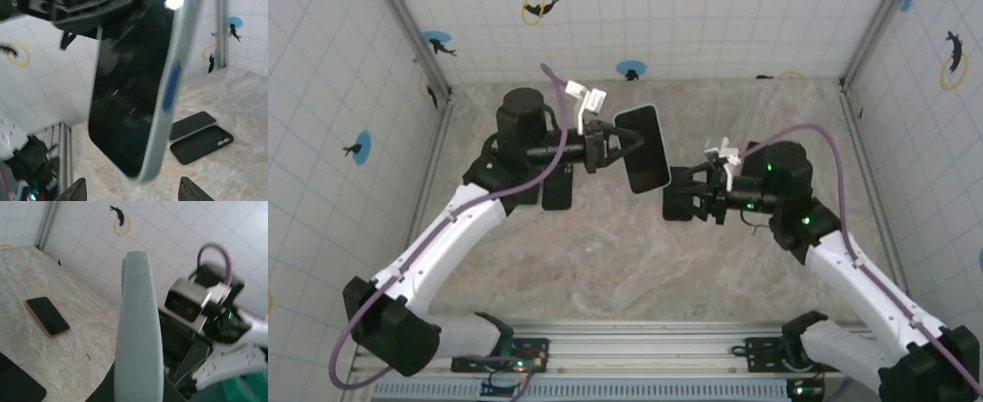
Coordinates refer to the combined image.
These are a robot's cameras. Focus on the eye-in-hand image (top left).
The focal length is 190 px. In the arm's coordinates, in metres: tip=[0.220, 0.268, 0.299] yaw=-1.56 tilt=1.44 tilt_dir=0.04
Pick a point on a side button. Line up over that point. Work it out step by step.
Side button: pixel (171, 85)
Going straight down, the gripper lands at: (133, 187)
Error right in the picture ≈ 0.028 m
Error up in the picture ≈ 0.016 m
Picture right, in the arm's axes = (cos(yaw), sin(yaw)) = (cos(-1.56), sin(-1.56)) = (0.011, -1.000)
Picture up, in the arm's axes = (-sin(yaw), cos(yaw)) = (1.000, 0.011)
Move = error right * picture right + error up * picture up = 0.028 * (0.011, -1.000) + 0.016 * (1.000, 0.011) = (0.016, -0.028) m
Goal = tip + move = (0.220, 0.268) + (0.016, -0.028) = (0.236, 0.240) m
Distance to move = sqrt(0.016^2 + (-0.028)^2) = 0.032 m
Lined up before moving (within 0.02 m)? 0.032 >= 0.02, so no
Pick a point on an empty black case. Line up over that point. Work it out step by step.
Empty black case: pixel (201, 145)
Going straight down, the gripper lands at: (133, 187)
Error right in the picture ≈ 0.105 m
Error up in the picture ≈ 0.307 m
Picture right, in the arm's axes = (cos(yaw), sin(yaw)) = (cos(-1.56), sin(-1.56)) = (0.011, -1.000)
Picture up, in the arm's axes = (-sin(yaw), cos(yaw)) = (1.000, 0.011)
Move = error right * picture right + error up * picture up = 0.105 * (0.011, -1.000) + 0.307 * (1.000, 0.011) = (0.308, -0.102) m
Goal = tip + move = (0.220, 0.268) + (0.308, -0.102) = (0.528, 0.166) m
Distance to move = sqrt(0.308^2 + (-0.102)^2) = 0.324 m
Lined up before moving (within 0.02 m)? 0.324 >= 0.02, so no
